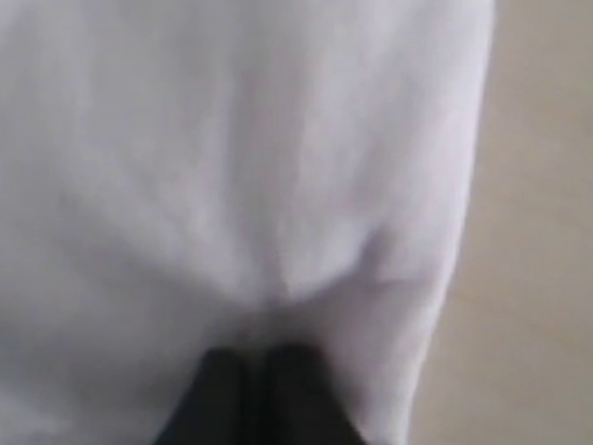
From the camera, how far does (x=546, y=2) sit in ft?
0.38

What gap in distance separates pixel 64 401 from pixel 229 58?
5.4cm

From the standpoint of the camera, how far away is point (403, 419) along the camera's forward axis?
0.411ft

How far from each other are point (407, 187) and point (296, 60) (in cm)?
2.3

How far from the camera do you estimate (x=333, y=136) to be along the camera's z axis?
0.11 metres

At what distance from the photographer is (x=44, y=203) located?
11.7cm

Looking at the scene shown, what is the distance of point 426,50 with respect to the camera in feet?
0.37

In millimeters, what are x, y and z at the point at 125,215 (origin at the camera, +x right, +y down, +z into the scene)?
(-23, -1, 117)

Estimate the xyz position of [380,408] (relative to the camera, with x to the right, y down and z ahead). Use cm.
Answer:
(1.2, 2.6, 12.4)

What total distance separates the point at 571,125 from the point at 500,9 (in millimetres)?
18

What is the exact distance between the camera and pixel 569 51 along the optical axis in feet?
0.39

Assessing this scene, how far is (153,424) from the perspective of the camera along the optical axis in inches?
4.89

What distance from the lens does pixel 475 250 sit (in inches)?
4.81

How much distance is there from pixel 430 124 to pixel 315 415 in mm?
42

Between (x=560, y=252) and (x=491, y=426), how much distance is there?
27mm

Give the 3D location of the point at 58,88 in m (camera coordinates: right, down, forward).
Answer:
(-0.032, -0.018, 0.114)

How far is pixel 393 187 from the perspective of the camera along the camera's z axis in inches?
4.59

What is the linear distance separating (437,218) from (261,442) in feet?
0.12
